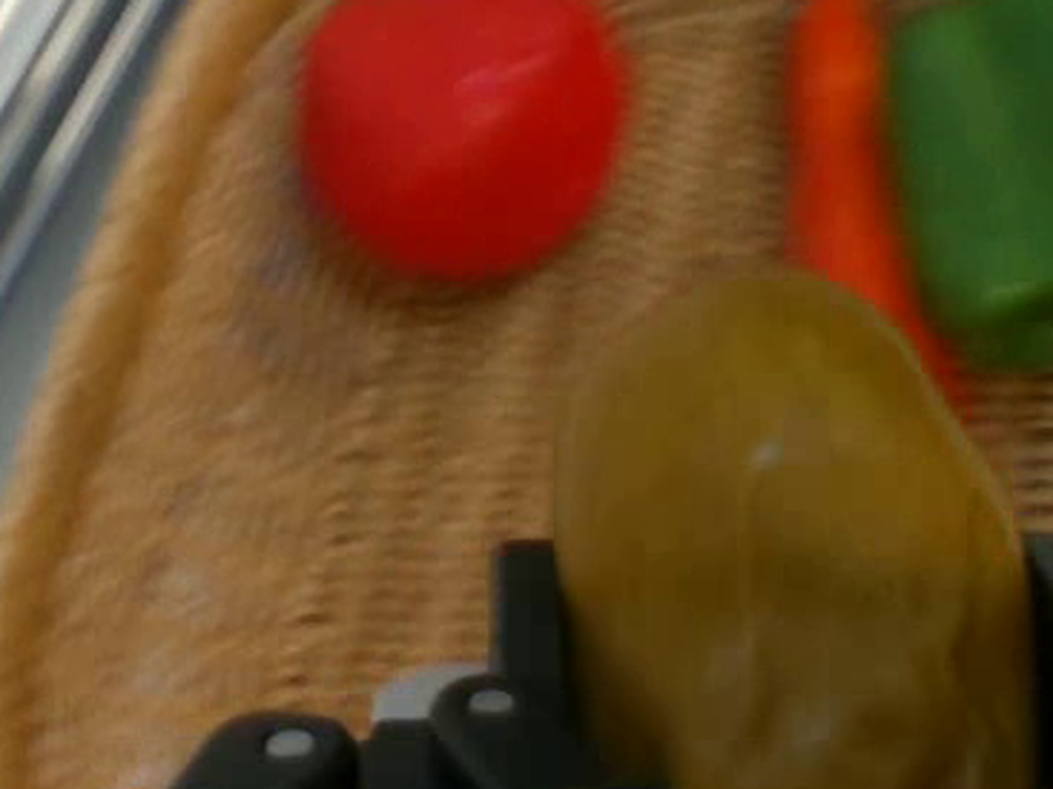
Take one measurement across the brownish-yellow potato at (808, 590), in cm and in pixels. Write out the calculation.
True span ≈ 4.4 cm
Opposite edges: (572, 608), (1027, 574)
Span in pixels = sqrt((1027 - 572)^2 + (608 - 574)^2) = 456 px
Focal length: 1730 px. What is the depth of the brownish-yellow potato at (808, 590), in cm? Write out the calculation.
Distance = focal length * true span / span in pixels = 1730 * 4.4 / 456 = 16.7 cm
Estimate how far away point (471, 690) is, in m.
0.140
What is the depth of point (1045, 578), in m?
0.165
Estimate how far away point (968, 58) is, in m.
0.363
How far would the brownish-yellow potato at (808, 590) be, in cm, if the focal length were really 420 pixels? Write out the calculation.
Distance = focal length * true span / span in pixels = 420 * 4.4 / 456 = 4.1 cm
